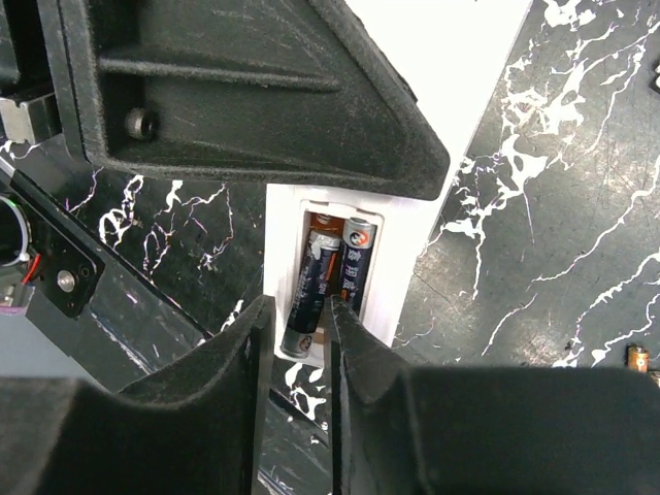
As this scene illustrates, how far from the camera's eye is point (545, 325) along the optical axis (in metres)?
0.28

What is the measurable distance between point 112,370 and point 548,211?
386mm

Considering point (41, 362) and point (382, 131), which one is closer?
point (382, 131)

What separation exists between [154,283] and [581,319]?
1.043ft

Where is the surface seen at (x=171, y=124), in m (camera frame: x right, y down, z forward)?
(-0.038, -0.030, 0.106)

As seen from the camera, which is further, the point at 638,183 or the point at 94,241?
the point at 94,241

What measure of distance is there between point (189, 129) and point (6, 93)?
0.04 meters

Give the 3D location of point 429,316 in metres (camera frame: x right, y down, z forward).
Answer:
(0.067, 0.046, 0.303)

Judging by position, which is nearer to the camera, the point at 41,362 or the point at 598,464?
the point at 598,464

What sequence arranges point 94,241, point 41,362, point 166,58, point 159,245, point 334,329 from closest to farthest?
point 166,58, point 334,329, point 159,245, point 94,241, point 41,362

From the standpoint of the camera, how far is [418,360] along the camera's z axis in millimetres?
312

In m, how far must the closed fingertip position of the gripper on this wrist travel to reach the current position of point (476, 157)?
0.18

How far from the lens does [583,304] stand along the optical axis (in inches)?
10.66

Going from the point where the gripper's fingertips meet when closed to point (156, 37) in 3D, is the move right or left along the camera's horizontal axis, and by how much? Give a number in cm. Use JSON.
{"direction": "left", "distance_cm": 2.6}

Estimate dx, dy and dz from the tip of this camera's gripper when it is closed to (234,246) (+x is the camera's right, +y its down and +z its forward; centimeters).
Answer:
(-6.2, -2.0, 19.3)

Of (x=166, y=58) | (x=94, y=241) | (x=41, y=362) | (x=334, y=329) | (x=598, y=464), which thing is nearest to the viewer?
(x=598, y=464)

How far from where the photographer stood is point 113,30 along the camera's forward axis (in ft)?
0.29

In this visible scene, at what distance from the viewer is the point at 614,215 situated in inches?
10.10

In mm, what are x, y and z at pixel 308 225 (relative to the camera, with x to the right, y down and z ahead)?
(-6, -7, 133)

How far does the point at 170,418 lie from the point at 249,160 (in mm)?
69

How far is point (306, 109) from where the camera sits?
0.10m

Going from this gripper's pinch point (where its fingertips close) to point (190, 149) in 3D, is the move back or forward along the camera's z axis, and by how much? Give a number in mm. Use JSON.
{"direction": "back", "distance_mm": 42}

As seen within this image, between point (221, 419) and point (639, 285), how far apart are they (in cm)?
26.8

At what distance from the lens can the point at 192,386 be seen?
2.91 inches

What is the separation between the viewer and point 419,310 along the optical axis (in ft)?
1.00

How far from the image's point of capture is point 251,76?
9.4cm

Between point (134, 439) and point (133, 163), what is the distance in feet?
0.22
